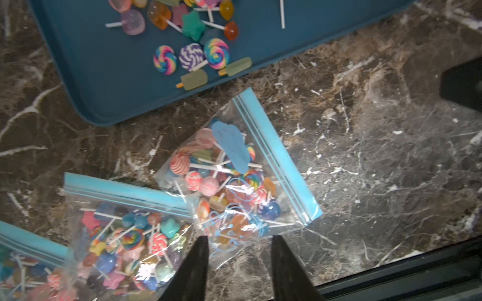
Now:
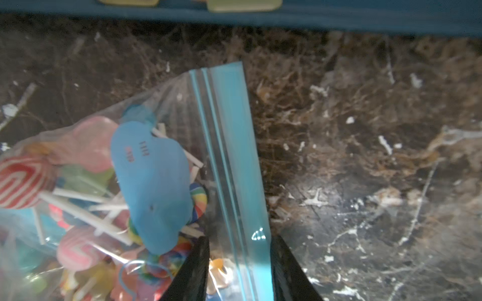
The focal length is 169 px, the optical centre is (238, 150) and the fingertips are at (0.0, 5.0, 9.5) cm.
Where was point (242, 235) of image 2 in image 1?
[276, 161]
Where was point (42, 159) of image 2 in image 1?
[184, 154]
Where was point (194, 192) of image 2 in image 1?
[245, 148]
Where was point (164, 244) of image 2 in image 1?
[242, 169]
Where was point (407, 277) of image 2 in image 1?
[360, 147]
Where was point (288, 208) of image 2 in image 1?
[288, 139]
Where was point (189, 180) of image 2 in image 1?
[243, 142]
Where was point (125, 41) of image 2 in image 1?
[196, 100]
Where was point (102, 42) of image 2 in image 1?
[187, 105]
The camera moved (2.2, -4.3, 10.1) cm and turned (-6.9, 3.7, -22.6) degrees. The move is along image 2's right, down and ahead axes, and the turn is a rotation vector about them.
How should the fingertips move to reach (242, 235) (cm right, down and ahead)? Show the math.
Same point in image 1: (276, 161)
Lens distortion: small
Corrected for the turn = (276, 161) rotated by (6.9, -3.7, 22.6) degrees = (262, 153)
Shift in y = 153 - 235 = -82 px
Pixels from centre = 153 - 150 = 3 px
Depth = (focal length * move down - pixels from centre * move ahead) / shift = (169 * (-4.3) - 3 * 10.1) / (-82) = (-726.7 - 30.3) / (-82) = -757 / (-82) = 9.2 cm
Right of the camera ~ 0.2 cm
Down from the camera ~ 4.3 cm
Offset = (right, down, depth) - fingertips = (0.2, 4.3, 9.2) - (0.0, 5.0, 9.5) = (0.2, -0.7, -0.3) cm
Between the fingers? yes
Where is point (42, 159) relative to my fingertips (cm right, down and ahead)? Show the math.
Same point in image 1: (184, 154)
Lens distortion: small
Corrected for the turn = (184, 154) rotated by (6.9, -3.7, 22.6) degrees = (178, 110)
Shift in x = 178 - 42 = 136 px
Pixels from centre = 178 - 238 = -60 px
Depth = (focal length * move right - pixels from centre * move ahead) / shift = (169 * 2.2 - (-60) * 10.1) / 136 = (371.8 - (-606)) / 136 = 977.8 / 136 = 7.2 cm
Right of the camera = (x - centre x) * depth / focal length = (42 - 238) * 7.2 / 169 = -8.4 cm
Down from the camera = (y - centre y) * depth / focal length = (159 - 150) * 7.2 / 169 = 0.4 cm
Offset = (right, down, depth) - fingertips = (-8.4, 0.4, 7.2) - (0.0, 5.0, 9.5) = (-8.4, -4.6, -2.3) cm
Between the fingers? no
